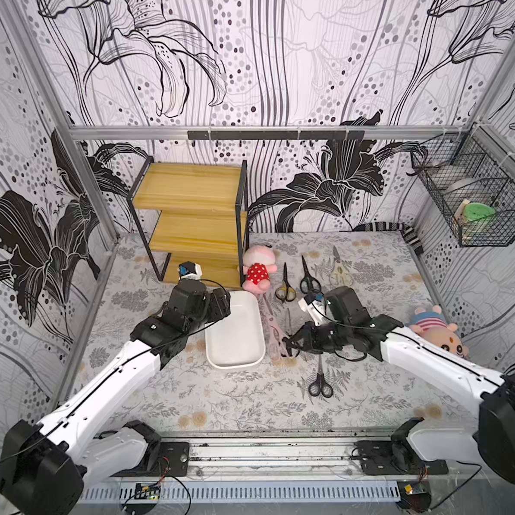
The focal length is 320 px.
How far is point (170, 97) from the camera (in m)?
0.878
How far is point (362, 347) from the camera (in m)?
0.614
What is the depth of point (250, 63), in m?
0.817
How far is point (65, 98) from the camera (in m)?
0.870
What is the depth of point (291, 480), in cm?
72.8
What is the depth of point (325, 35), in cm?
77.0
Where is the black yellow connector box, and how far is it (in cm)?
(411, 494), 72.6 cm
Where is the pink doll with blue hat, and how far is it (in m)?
(432, 325), 0.913 m
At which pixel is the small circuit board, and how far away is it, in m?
(149, 493), 0.739 m
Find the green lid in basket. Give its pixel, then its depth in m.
(474, 211), 0.812 m
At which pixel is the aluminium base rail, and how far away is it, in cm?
(208, 458), 76.8 cm
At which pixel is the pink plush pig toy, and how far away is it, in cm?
(259, 262), 107.5 cm
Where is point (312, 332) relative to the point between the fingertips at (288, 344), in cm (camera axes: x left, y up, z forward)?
-4.6, 4.9, -8.4
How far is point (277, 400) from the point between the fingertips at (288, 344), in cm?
16.4
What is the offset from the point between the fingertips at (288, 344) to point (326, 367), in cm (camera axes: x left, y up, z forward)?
-12.1, -8.8, 8.8
